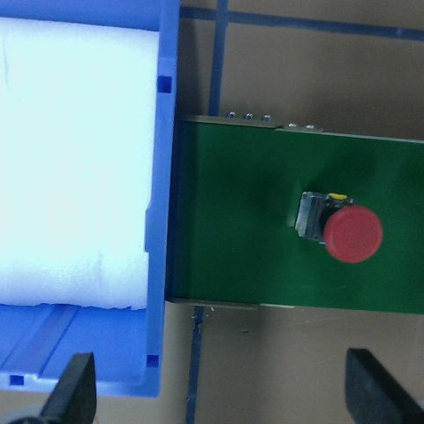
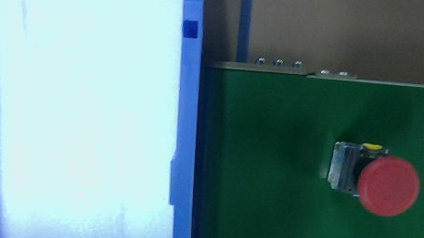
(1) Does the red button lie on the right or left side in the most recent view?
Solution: right
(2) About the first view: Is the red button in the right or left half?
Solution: right
